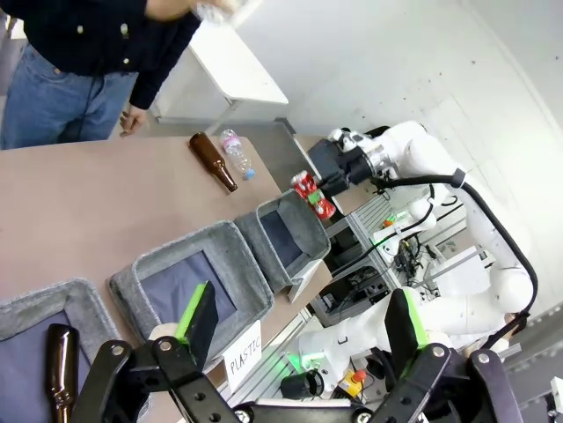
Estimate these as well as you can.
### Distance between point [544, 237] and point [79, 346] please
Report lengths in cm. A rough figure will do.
It comes to 348 cm.

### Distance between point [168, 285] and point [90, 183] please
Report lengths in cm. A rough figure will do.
It comes to 27 cm.

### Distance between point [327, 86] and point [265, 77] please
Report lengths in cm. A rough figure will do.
It comes to 177 cm.

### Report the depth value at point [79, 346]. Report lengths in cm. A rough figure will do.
About 39 cm.

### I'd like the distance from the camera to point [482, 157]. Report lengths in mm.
Its depth is about 2596 mm.

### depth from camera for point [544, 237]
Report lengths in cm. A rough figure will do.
Looks like 236 cm.

